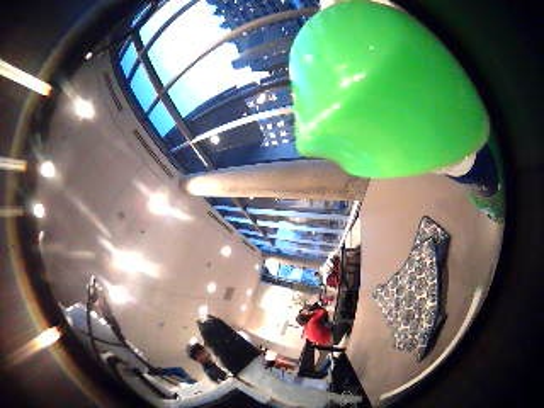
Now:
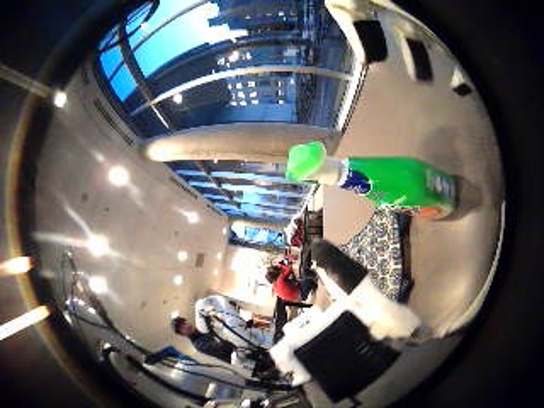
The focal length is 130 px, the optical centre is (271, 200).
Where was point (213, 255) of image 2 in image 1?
[243, 291]
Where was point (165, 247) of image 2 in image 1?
[195, 276]
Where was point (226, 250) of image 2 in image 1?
[257, 287]
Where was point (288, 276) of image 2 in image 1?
[321, 318]
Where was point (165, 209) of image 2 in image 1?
[199, 241]
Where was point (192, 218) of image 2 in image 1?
[226, 251]
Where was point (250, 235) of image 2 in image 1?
[284, 273]
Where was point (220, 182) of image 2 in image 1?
[255, 218]
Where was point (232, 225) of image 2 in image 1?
[265, 261]
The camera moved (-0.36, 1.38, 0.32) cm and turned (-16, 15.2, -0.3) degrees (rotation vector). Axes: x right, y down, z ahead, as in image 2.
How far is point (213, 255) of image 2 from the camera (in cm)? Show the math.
In image 1: (243, 291)
Lens distortion: too large to triangulate
Depth: about 555.6 cm
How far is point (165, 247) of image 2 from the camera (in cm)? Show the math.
In image 1: (195, 276)
Lens distortion: too large to triangulate
Depth: about 305.1 cm
